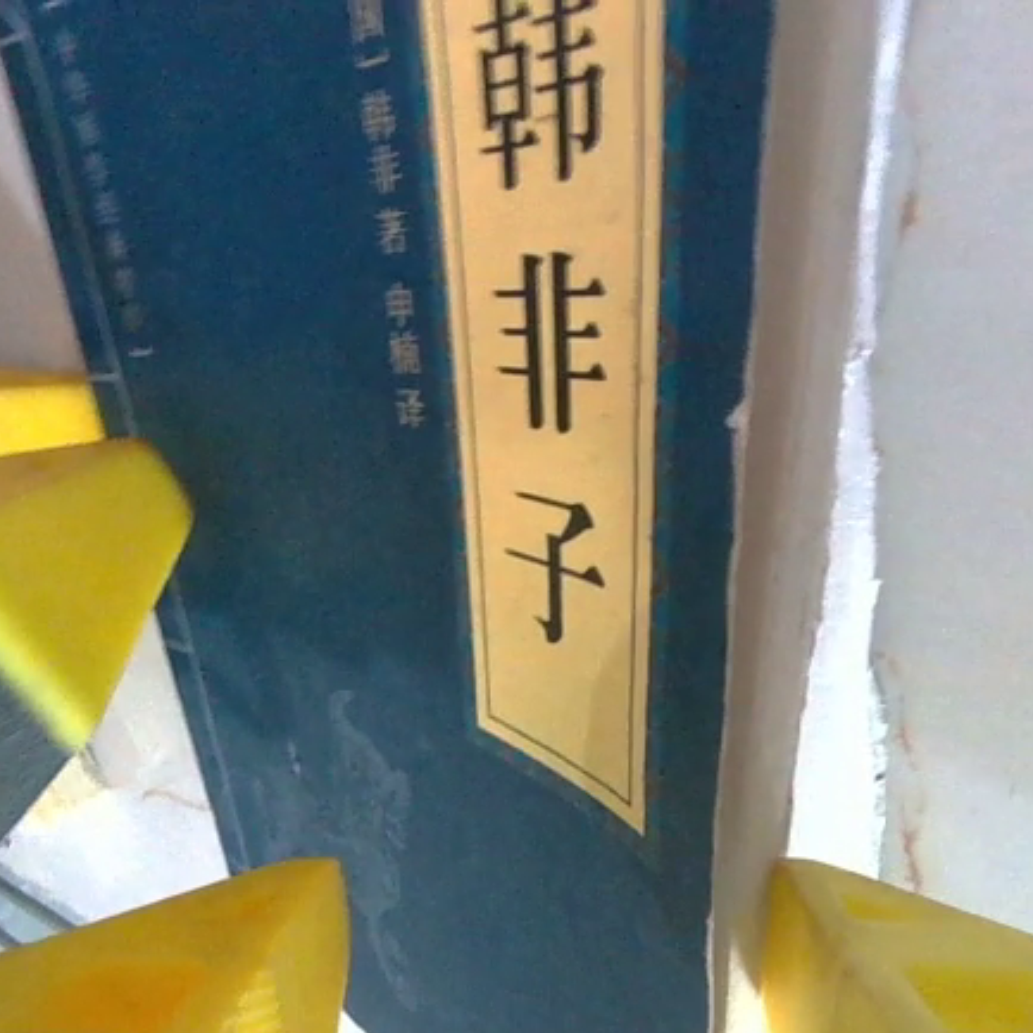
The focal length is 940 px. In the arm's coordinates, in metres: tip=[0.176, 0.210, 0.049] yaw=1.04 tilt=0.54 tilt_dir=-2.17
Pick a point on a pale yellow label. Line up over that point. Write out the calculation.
Pale yellow label: at (546, 84)
Where the gripper would land: (632, 807)
Offset right in the picture ≈ -0.013 m
Offset up in the picture ≈ 0.075 m
Picture right, in the arm's axes = (cos(yaw), sin(yaw)) = (cos(1.04), sin(1.04)) = (0.506, 0.862)
Picture up, in the arm's axes = (-sin(yaw), cos(yaw)) = (-0.862, 0.506)
Move = offset right * picture right + offset up * picture up = -0.013 * (0.506, 0.862) + 0.075 * (-0.862, 0.506) = (-0.071, 0.027) m
Goal = tip + move = (0.176, 0.210) + (-0.071, 0.027) = (0.105, 0.237) m
Length of the move = sqrt((-0.071)^2 + 0.027^2) = 0.076 m
Already lined up (within 0.02 m)? 0.076 >= 0.02, so no
